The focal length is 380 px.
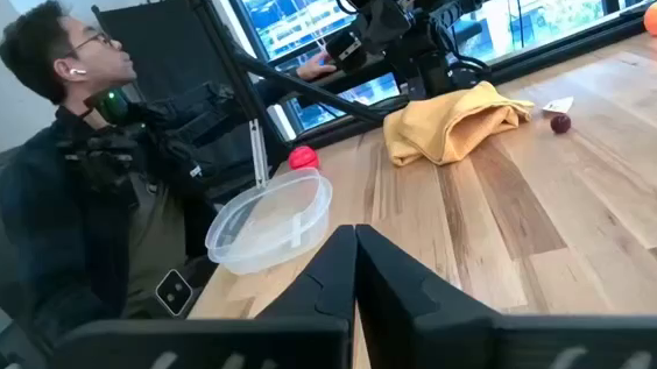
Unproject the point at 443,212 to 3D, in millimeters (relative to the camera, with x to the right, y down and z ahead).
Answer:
(128, 31, 426)

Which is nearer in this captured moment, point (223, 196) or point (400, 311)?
point (400, 311)

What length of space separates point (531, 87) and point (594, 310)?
47.4 cm

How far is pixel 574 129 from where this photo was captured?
1.523ft

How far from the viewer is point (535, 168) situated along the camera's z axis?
0.43m

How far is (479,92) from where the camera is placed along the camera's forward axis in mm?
596

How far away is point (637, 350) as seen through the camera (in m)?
0.04

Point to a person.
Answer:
(80, 175)

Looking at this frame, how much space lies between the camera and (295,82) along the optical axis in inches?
30.80

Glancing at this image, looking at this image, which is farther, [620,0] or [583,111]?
[620,0]

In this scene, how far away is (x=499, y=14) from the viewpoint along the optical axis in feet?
10.13

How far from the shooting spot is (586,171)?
38.6 cm

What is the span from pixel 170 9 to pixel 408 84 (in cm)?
302.7

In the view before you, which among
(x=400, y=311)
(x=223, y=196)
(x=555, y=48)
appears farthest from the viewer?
(x=223, y=196)

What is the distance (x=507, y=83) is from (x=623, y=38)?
0.647ft

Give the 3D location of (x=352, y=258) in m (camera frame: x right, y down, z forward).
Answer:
(0.005, 0.016, 0.082)

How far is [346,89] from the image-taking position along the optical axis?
1168 millimetres

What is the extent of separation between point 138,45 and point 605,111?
319.4cm
